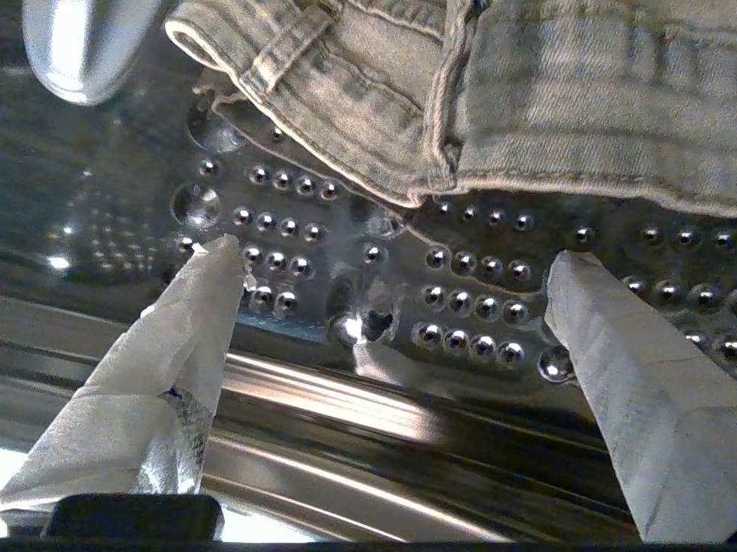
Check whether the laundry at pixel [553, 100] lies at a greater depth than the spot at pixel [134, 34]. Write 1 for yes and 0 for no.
0

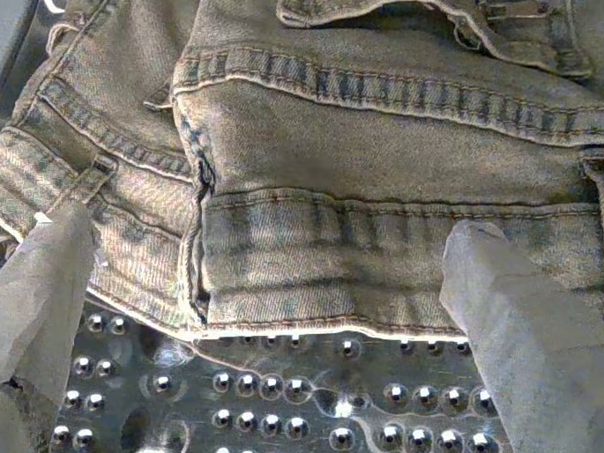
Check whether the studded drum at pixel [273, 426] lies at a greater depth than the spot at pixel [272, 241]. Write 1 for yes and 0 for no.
1

